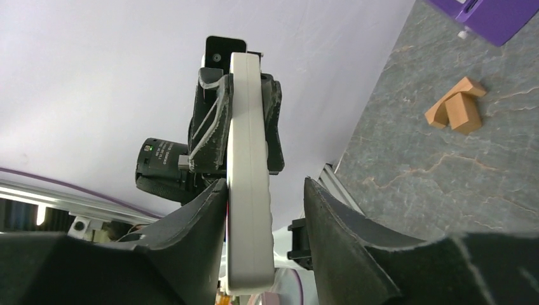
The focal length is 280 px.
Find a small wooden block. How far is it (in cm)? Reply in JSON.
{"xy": [464, 119], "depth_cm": 35.7}
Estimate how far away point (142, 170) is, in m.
0.278
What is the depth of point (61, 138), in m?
0.651
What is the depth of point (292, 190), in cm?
78.1
